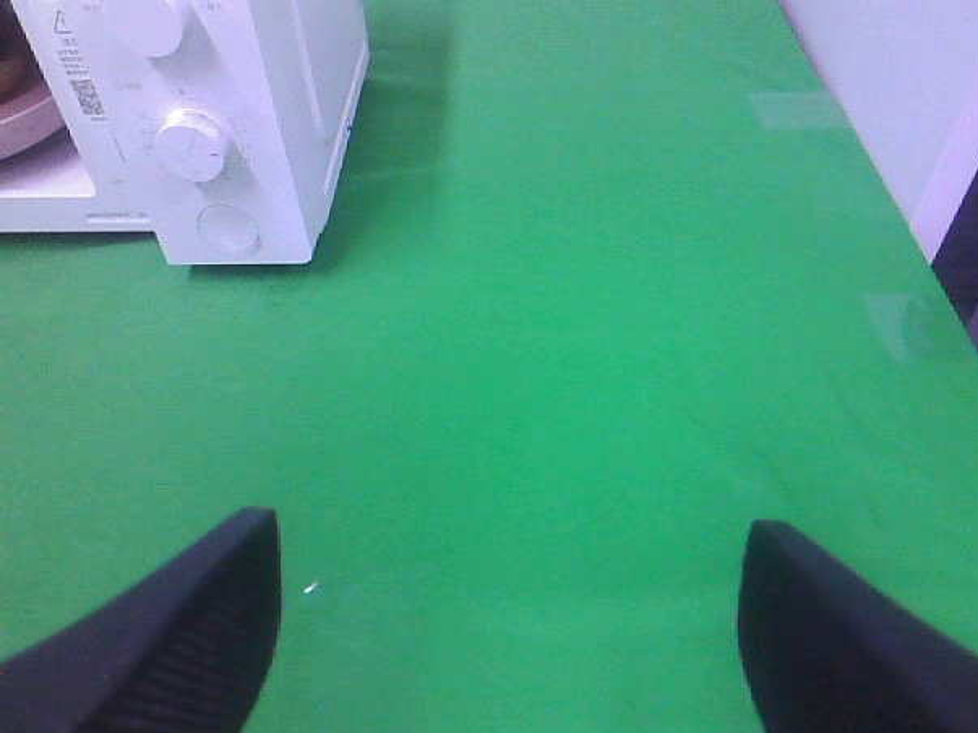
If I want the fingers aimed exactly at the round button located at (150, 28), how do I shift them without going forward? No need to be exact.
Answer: Needs 17 centimeters to the left and 8 centimeters up to point at the round button located at (150, 28).
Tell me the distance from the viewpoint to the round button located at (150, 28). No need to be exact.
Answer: It's roughly 39 centimeters from the lens.
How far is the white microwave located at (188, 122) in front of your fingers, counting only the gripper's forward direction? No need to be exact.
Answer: 35 centimeters more.
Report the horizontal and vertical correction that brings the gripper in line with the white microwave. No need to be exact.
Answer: 17 centimeters to the left and 4 centimeters up.
